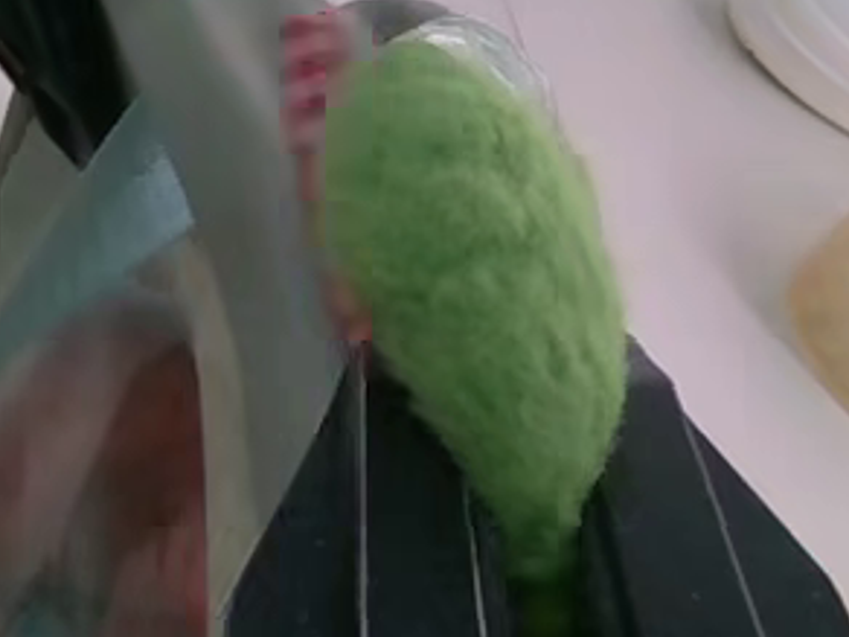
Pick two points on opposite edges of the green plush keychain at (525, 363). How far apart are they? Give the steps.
True size ≈ 1.3 cm
Opposite edges: (416, 409), (623, 323)
Size in pixels = √((623 - 416)² + (409 - 323)²) = 224 px
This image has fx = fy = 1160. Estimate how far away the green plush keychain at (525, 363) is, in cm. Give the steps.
Distance from the camera = focal length × true size / size in pixels = 1160 × 1.3 / 224 = 6.7 cm
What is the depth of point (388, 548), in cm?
6.1
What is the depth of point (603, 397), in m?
0.067
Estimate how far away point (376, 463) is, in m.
0.064
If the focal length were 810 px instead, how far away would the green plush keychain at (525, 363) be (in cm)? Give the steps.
Distance from the camera = focal length × true size / size in pixels = 810 × 1.3 / 224 = 4.7 cm
